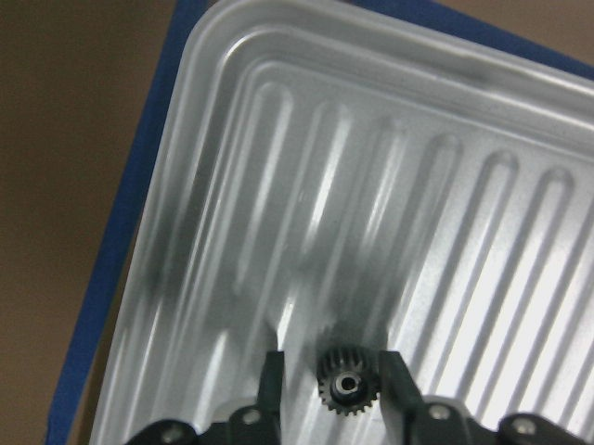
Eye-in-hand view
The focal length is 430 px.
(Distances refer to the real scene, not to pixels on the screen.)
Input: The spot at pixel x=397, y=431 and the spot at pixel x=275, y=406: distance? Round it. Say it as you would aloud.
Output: Four centimetres
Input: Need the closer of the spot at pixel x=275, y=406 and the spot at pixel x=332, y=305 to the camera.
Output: The spot at pixel x=275, y=406
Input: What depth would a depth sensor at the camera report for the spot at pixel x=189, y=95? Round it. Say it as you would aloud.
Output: Fourteen centimetres
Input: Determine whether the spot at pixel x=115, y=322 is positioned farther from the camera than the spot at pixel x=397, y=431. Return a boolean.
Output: True
